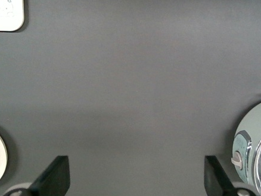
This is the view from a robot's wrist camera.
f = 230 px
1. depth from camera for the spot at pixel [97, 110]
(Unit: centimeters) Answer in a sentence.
Along the camera's viewing axis, the spot at pixel [97, 110] is 60.8 cm out.
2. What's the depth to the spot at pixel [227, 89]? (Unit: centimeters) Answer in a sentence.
The spot at pixel [227, 89] is at a depth of 55.7 cm.
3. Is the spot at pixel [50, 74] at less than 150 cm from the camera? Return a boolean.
true
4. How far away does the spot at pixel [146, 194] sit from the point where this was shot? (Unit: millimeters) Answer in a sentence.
Seen from the camera, the spot at pixel [146, 194] lies at a depth of 641 mm.
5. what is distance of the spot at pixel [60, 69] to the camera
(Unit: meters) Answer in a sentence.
The estimated depth of the spot at pixel [60, 69] from the camera is 0.598 m.
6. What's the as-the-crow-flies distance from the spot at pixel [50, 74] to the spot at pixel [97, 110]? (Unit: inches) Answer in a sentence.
The vector from the spot at pixel [50, 74] to the spot at pixel [97, 110] has a length of 6.0 in.
